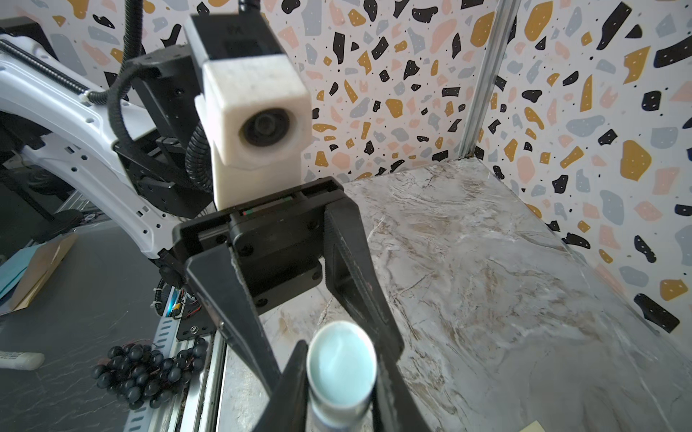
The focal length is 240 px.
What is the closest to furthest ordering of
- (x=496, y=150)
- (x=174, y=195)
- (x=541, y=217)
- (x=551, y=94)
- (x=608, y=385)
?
(x=174, y=195)
(x=608, y=385)
(x=551, y=94)
(x=541, y=217)
(x=496, y=150)

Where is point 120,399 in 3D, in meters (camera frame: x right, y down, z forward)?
(-0.354, 0.281, 0.390)

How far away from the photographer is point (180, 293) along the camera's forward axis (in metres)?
0.506

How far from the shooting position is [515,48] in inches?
22.73

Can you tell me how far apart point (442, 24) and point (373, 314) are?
691mm

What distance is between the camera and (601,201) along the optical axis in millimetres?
461

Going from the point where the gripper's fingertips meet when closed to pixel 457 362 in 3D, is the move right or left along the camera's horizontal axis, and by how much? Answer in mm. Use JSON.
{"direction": "right", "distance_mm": 189}

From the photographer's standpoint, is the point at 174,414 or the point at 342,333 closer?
the point at 342,333

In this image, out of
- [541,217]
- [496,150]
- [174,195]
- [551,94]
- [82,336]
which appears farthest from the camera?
[496,150]

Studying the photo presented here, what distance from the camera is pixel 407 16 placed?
55.5 cm

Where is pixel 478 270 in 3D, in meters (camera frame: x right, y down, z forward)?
(0.282, 0.108, 0.494)

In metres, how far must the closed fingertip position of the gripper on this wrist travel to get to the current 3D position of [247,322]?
0.041

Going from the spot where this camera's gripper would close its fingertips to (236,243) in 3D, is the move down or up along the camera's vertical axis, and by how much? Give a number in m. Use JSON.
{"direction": "up", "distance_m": 0.036}

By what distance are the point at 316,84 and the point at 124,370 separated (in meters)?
0.643

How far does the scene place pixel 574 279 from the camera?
0.464 metres

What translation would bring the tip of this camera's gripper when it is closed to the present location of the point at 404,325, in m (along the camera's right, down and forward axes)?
(0.116, 0.137, 0.339)

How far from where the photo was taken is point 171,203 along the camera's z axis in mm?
215

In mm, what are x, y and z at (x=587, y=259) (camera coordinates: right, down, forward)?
(514, 89, 504)

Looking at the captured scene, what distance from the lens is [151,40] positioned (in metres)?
0.500

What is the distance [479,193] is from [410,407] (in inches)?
27.14

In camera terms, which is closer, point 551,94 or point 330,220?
point 330,220

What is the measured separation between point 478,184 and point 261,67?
0.720 metres

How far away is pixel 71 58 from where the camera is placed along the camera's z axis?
0.494 m

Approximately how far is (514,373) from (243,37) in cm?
50.7

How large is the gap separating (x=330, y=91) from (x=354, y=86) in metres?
0.063

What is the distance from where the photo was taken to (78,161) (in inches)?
12.43

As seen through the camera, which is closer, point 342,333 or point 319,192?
point 342,333
